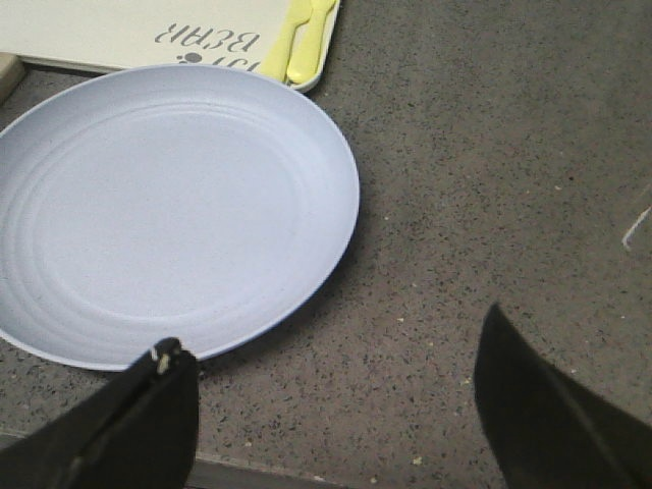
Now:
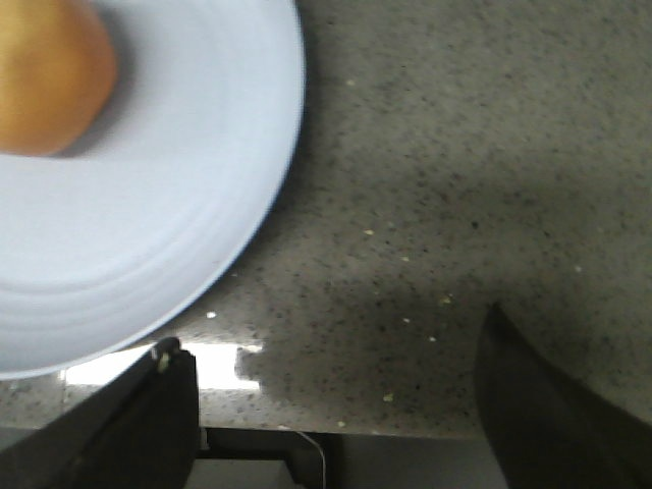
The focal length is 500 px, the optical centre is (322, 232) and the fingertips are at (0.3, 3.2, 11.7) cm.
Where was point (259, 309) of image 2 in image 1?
[307, 369]
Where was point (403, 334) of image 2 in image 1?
[431, 407]
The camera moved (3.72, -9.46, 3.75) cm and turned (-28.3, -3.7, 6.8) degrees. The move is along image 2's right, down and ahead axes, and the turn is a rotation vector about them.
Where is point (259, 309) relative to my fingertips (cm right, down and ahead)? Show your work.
Same point in image 1: (307, 369)
Lens distortion: small
Without the rotation = (307, 369) rotated by (28.3, 3.7, -6.8) degrees = (341, 116)
Shift in y = 116 - 309 = -193 px
Pixels from centre = 116 - 232 = -116 px
Depth = (focal length × move down - pixels from centre × move ahead) / shift = (500 × (-9.46) - (-116) × 3.75) / (-193) = (-4730 - (-435)) / (-193) = -4295 / (-193) = 22.3 cm
Right of the camera = (x - centre x) × depth / focal length = (259 - 322) × 22.3 / 500 = -2.8 cm
Down from the camera = (y - centre y) × depth / focal length = (309 - 232) × 22.3 / 500 = 3.4 cm
Offset = (right, down, depth) - fingertips = (-2.8, 3.4, 22.3) - (0.3, 3.2, 11.7) = (-3.1, 0.2, 10.6) cm
Would closing now pinch that exact spot? no
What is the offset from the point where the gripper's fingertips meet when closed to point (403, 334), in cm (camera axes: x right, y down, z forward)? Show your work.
Same point in image 1: (431, 407)
Lens distortion: small
Without the rotation = (431, 407) rotated by (28.3, 3.7, -6.8) degrees = (466, 138)
Shift in y = 138 - 334 = -196 px
Pixels from centre = 138 - 232 = -94 px
Depth = (focal length × move down - pixels from centre × move ahead) / shift = (500 × (-9.46) - (-94) × 3.75) / (-196) = (-4730 - (-352.5)) / (-196) = -4377.5 / (-196) = 22.3 cm
Right of the camera = (x - centre x) × depth / focal length = (403 - 322) × 22.3 / 500 = 3.6 cm
Down from the camera = (y - centre y) × depth / focal length = (334 - 232) × 22.3 / 500 = 4.5 cm
Offset = (right, down, depth) - fingertips = (3.6, 4.5, 22.3) - (0.3, 3.2, 11.7) = (3.3, 1.3, 10.6) cm
Would closing now pinch that exact spot? no
